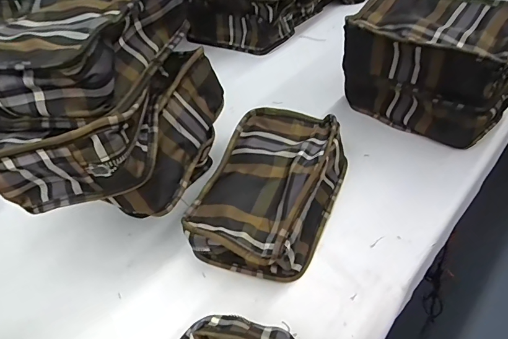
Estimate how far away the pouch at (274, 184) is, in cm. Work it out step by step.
Edges: (298, 112), (233, 270)
True size ~ 18.2 cm
Apparent size = sqrt((298 - 233)**2 + (270 - 112)**2) = 171 px
Focal length ~ 370 px
Distance = focal length * true size / apparent size = 370 * 18.2 / 171 = 39.4 cm
